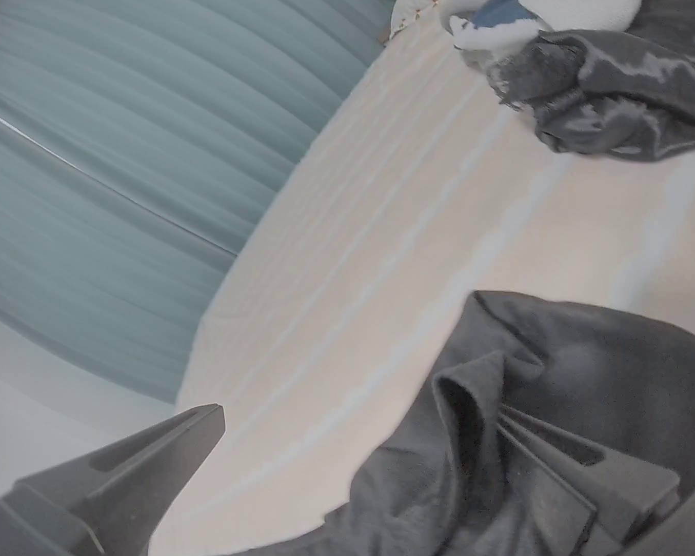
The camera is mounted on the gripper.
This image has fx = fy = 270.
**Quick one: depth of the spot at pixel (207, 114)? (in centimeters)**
101.8 cm

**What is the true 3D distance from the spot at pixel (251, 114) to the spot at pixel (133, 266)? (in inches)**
43.3 in

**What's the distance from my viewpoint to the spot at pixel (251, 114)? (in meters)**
1.073 m

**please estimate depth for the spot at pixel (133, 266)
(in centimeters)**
129.3 cm

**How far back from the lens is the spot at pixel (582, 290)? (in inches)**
3.9 in

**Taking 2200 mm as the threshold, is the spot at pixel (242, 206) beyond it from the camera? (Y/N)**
N

